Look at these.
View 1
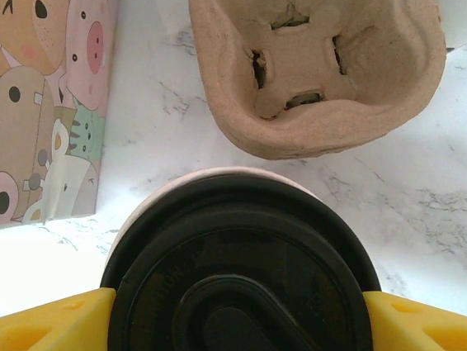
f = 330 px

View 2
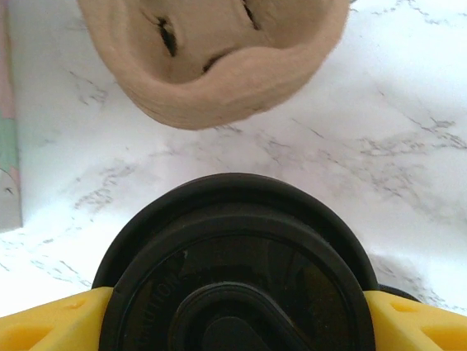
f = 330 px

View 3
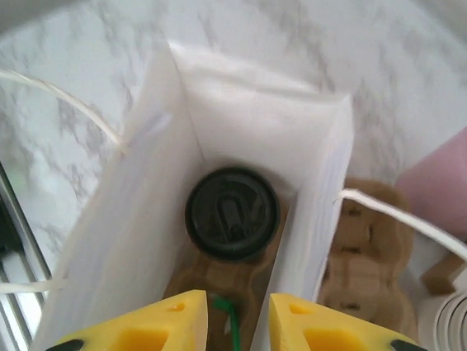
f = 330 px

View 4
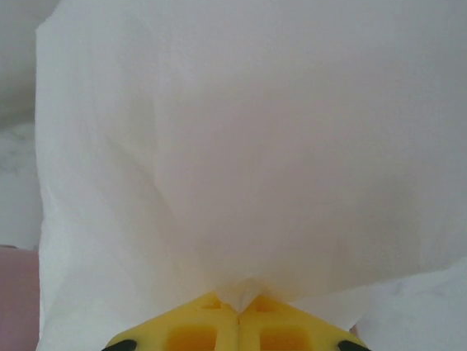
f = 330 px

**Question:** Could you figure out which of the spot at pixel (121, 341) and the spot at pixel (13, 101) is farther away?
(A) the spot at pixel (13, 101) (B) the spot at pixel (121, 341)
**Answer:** (A) the spot at pixel (13, 101)

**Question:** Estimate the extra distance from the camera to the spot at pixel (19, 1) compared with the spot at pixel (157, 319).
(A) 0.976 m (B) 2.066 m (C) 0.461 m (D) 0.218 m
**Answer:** (D) 0.218 m

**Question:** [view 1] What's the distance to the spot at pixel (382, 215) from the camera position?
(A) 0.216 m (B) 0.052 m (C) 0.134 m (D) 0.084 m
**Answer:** (A) 0.216 m

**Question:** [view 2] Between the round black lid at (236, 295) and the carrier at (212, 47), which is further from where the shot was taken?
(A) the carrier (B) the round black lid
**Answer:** (A) the carrier

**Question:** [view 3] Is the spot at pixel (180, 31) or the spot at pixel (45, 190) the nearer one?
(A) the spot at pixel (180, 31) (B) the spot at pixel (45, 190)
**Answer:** (B) the spot at pixel (45, 190)

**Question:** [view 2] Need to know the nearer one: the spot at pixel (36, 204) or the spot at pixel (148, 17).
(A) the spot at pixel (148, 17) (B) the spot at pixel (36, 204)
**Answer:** (A) the spot at pixel (148, 17)

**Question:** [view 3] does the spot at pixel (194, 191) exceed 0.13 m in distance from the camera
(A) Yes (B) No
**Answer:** (A) Yes

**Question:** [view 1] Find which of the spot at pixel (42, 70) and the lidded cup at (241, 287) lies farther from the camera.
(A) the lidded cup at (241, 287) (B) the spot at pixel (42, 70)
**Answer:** (B) the spot at pixel (42, 70)

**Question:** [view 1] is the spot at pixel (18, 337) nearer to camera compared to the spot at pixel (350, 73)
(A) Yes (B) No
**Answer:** (A) Yes

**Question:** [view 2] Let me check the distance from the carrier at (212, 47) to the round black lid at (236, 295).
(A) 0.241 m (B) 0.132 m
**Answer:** (B) 0.132 m

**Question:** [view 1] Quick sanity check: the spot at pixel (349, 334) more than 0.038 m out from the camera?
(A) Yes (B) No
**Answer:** (A) Yes

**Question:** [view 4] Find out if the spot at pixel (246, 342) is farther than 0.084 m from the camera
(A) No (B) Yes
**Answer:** (A) No

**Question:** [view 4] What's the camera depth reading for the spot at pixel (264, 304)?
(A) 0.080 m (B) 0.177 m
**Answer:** (A) 0.080 m

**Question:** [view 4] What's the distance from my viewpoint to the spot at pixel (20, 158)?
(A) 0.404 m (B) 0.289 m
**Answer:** (A) 0.404 m

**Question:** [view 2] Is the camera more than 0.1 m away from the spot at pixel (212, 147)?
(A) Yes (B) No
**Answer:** (A) Yes

